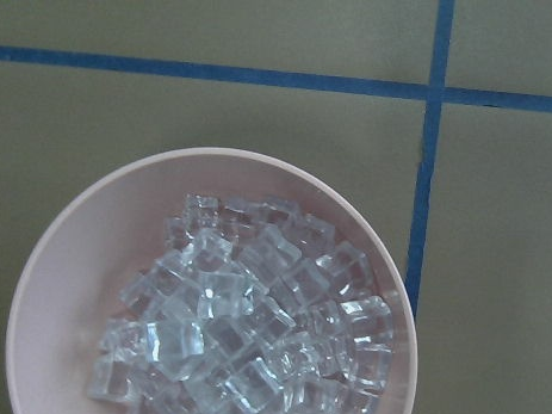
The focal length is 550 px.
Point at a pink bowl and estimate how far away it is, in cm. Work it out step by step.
Position in the image: (106, 235)
Edges: (6, 358), (416, 358)
Size in the image = 416 − 6 = 410 px
Real size ≈ 20.7 cm
Depth = focal length × real size ÷ size in the image = 550 × 20.7 ÷ 410 = 27.8 cm
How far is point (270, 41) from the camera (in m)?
0.367
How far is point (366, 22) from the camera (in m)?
0.363
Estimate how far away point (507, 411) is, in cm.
35.3
